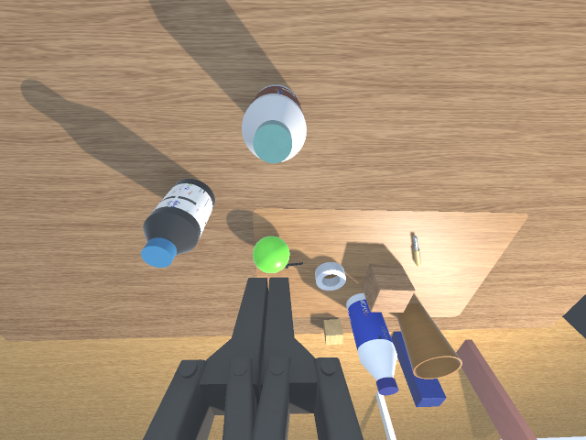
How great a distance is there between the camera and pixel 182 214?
0.268 meters

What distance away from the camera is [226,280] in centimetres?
44.7

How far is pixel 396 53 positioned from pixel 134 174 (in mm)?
349

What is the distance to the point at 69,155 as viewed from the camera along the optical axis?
30.9cm

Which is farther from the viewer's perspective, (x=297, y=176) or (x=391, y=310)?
(x=391, y=310)

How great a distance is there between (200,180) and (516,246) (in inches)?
20.84

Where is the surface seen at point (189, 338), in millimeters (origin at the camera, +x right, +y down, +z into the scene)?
(-809, 932, 1913)

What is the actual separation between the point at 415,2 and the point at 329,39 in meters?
0.086

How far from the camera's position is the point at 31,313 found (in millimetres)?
483

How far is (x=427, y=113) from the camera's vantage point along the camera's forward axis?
29.3cm

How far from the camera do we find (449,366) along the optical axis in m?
0.446

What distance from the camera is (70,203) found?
1.140 feet

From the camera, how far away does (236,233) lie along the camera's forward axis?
387 mm

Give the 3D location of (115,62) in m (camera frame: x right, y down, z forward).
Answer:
(-0.186, -0.165, 0.256)

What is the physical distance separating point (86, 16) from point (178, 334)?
545 mm

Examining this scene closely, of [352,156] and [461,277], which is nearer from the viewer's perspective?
[352,156]

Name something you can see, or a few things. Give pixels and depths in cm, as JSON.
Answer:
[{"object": "cube", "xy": [333, 332], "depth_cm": 50.2}, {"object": "bottle", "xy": [274, 132], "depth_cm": 18.1}, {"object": "plug", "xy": [417, 251], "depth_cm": 40.7}, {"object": "block", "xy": [387, 288], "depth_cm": 38.7}, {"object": "ball", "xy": [271, 254], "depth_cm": 34.8}]
